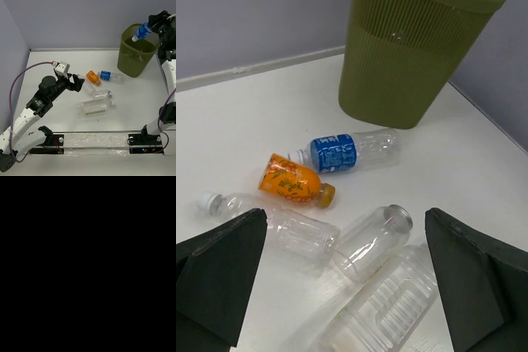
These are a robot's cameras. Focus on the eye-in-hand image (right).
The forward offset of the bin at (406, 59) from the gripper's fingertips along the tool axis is 39 centimeters.
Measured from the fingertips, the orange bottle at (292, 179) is 31 centimeters away.
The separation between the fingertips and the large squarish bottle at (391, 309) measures 26 centimeters.
